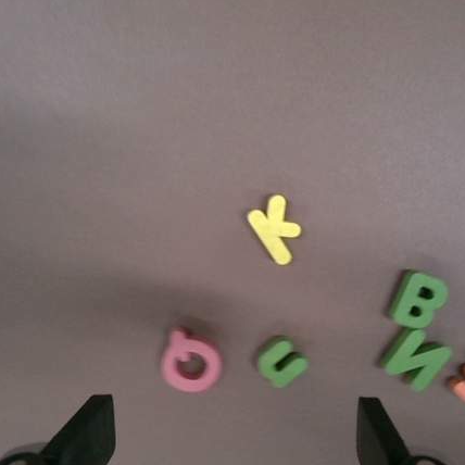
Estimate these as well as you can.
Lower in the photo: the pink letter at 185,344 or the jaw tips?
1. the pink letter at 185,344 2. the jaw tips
2. the jaw tips

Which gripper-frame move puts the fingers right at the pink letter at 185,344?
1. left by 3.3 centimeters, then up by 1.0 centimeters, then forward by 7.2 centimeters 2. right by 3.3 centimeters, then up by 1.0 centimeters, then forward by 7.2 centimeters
1. left by 3.3 centimeters, then up by 1.0 centimeters, then forward by 7.2 centimeters

